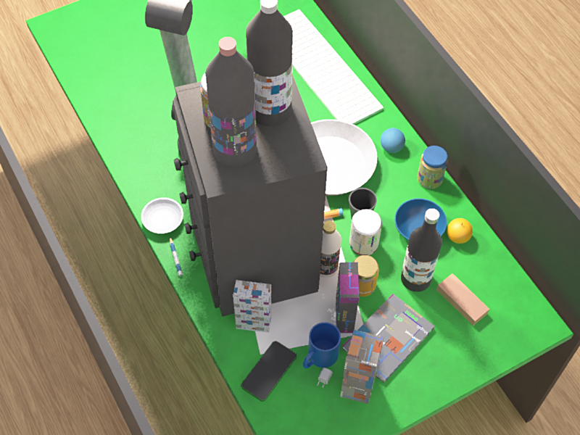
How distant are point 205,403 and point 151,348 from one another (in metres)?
0.250

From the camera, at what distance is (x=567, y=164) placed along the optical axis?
3325mm

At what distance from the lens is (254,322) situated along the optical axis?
7.355 ft

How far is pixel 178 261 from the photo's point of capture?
7.783ft

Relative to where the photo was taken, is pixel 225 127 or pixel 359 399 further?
pixel 359 399

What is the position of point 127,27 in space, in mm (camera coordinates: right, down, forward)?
(-476, -557, 2790)

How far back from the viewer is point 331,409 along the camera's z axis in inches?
85.83

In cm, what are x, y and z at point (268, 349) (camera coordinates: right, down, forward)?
(-5.1, 31.3, 224.6)

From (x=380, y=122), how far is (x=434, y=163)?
26.6 centimetres

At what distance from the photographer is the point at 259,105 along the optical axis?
6.206 ft

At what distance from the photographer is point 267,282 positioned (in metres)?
2.217

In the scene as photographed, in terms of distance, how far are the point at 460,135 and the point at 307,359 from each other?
0.714 meters

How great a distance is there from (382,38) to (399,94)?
0.164 meters

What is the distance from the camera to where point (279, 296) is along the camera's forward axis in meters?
2.298

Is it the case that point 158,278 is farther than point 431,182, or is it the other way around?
point 158,278

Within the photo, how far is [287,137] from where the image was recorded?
1.928m

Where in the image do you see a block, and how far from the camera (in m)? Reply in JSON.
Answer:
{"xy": [462, 299], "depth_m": 2.301}

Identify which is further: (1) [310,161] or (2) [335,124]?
(2) [335,124]

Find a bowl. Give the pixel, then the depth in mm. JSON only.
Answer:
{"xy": [162, 215], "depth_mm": 2446}
